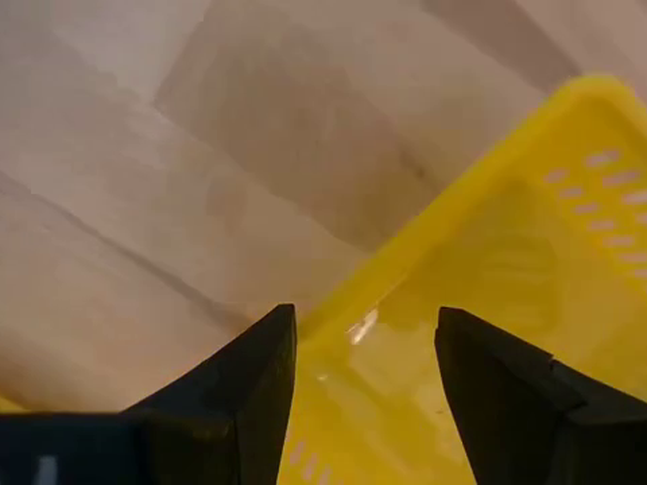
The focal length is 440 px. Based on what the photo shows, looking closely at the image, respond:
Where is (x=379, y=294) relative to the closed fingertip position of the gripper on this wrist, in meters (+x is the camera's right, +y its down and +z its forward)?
(0.008, 0.000, 0.049)

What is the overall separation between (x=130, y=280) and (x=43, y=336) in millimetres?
38

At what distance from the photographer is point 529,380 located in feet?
0.220

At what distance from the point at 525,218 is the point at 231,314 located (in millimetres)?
111

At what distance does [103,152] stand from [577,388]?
5.54 inches

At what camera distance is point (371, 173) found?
149 mm

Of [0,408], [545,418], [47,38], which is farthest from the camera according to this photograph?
[0,408]

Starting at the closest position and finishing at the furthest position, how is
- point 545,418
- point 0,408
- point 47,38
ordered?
1. point 545,418
2. point 47,38
3. point 0,408

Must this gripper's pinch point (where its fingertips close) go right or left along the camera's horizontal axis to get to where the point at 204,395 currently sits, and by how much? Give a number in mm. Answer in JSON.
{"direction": "left", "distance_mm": 29}

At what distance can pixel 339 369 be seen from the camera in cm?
16.8

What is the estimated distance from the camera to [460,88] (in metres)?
0.143

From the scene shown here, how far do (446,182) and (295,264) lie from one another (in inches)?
2.38

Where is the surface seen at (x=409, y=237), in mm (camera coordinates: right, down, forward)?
(30, -2, 152)

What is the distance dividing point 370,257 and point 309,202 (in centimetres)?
3.0

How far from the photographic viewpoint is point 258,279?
157 mm

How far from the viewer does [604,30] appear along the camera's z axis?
0.466ft

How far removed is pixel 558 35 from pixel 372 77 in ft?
0.208

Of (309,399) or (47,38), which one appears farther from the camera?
(309,399)

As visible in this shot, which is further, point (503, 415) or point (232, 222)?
point (232, 222)

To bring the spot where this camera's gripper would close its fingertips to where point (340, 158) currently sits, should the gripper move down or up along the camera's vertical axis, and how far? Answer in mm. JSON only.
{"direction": "up", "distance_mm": 47}

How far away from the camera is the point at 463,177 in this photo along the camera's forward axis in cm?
14.9

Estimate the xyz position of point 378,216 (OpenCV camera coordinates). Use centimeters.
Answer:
(1.9, -0.9, 15.3)

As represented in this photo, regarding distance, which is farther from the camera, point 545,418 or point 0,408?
point 0,408

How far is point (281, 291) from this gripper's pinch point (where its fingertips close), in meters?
0.057

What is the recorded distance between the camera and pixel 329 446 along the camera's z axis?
0.173 meters

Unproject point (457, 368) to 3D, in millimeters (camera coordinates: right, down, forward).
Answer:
(28, 27, 91)

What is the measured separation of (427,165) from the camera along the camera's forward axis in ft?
0.490
